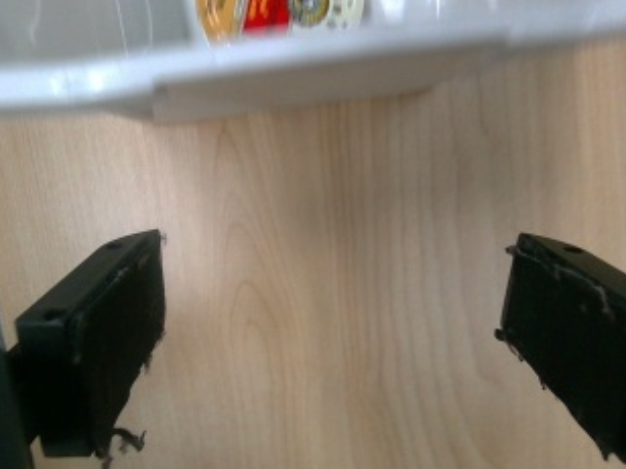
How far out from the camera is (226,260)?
0.220m

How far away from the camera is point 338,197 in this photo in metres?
0.221

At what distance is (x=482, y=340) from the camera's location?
240 mm

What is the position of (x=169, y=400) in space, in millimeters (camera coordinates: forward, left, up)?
(227, 75, -87)

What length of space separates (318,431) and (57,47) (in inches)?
9.12

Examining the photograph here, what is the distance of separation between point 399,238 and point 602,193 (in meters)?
0.109

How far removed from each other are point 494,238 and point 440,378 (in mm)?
80

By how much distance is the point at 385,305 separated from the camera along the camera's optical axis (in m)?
0.232

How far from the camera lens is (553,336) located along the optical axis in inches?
3.39

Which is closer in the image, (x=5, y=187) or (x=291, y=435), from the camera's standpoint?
(x=5, y=187)

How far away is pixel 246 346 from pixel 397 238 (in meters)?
0.095

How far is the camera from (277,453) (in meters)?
0.237

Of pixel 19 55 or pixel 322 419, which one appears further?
pixel 322 419

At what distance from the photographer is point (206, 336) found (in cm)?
22.4

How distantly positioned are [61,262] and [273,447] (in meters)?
0.146

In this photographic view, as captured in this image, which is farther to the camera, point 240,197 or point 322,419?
point 322,419

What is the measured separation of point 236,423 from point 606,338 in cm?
20.0

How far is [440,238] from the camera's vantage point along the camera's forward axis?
0.230 meters

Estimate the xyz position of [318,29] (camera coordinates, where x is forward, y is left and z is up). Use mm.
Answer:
(183, -2, 85)

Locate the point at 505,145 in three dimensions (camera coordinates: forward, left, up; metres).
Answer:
(0.226, -0.096, 0.045)

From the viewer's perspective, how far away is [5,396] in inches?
2.14
